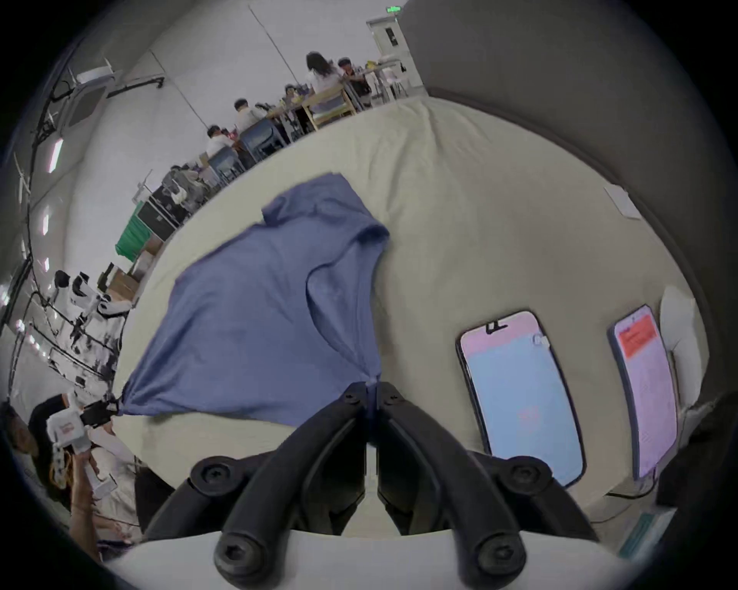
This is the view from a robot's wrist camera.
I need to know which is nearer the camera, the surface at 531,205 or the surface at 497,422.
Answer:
surface at 497,422
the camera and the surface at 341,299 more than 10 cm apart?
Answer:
Yes
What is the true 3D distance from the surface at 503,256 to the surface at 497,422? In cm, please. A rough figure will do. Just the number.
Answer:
17
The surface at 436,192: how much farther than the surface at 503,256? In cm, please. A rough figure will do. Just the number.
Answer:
9
